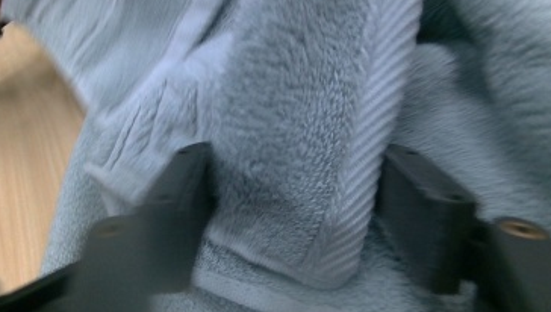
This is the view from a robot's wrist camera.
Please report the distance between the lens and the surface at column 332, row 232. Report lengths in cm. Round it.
9 centimeters

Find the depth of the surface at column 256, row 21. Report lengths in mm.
92 millimeters

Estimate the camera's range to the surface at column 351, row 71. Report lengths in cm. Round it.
9 centimeters

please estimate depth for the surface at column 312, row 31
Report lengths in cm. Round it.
9 centimeters

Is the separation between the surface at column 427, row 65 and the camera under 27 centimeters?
Yes

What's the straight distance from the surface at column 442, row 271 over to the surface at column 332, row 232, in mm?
29 millimeters

